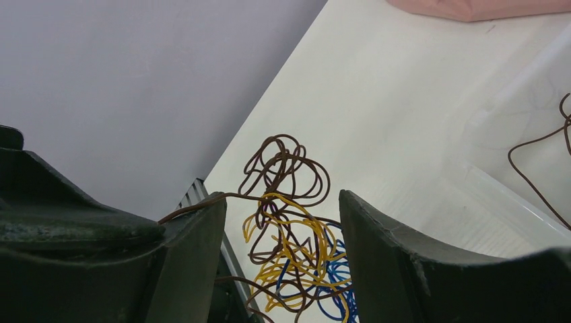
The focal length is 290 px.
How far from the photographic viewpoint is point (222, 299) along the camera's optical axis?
0.42 meters

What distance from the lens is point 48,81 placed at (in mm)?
467

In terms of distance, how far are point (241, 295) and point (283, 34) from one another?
1.635 ft

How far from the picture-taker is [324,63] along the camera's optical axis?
1.637 ft

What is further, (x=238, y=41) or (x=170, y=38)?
(x=238, y=41)

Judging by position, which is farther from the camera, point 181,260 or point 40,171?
point 40,171

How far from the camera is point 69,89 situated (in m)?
0.48

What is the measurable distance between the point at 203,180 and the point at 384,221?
62.7cm

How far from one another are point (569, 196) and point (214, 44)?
1.790 feet

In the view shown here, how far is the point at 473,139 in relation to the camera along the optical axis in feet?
0.73

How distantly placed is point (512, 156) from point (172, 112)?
21.41 inches

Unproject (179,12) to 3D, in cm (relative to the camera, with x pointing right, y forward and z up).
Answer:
(-18.2, 50.3, 26.1)

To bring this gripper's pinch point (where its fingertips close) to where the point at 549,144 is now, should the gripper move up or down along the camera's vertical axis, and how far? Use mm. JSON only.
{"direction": "up", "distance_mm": 32}

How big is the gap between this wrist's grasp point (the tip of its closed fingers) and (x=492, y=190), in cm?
17.9

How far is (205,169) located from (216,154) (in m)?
0.04

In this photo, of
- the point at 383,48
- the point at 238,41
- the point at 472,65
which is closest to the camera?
the point at 472,65

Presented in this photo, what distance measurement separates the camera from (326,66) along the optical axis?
49.1 centimetres

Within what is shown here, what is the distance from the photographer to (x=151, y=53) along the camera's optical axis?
0.51 metres

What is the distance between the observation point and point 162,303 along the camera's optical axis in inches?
2.87

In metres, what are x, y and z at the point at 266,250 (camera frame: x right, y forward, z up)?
(-0.026, 0.433, -0.131)

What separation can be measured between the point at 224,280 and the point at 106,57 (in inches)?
16.50

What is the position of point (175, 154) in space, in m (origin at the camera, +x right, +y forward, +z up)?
(-0.234, 0.626, 0.017)

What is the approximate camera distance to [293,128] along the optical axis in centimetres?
49.2

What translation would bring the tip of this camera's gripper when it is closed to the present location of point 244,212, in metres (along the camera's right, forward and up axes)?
(-0.066, 0.352, -0.069)

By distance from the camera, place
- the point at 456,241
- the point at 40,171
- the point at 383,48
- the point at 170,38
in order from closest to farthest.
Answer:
the point at 40,171
the point at 456,241
the point at 383,48
the point at 170,38

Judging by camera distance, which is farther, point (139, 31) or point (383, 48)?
point (139, 31)

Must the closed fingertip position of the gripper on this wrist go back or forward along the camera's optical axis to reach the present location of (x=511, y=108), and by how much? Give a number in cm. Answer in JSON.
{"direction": "forward", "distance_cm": 6.6}
